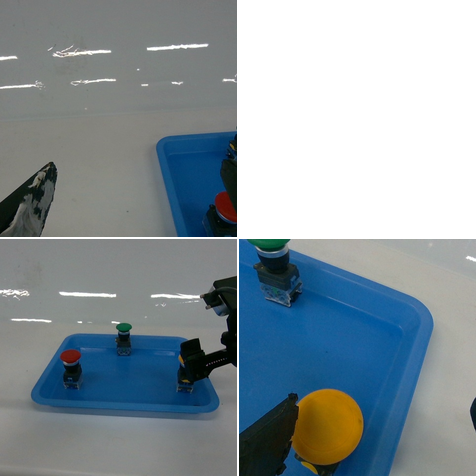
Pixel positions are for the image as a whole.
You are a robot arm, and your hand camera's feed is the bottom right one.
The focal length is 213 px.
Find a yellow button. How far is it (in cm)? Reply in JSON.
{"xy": [328, 425], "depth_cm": 10.7}
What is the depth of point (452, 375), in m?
0.228
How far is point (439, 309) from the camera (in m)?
0.281
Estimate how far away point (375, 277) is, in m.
0.300
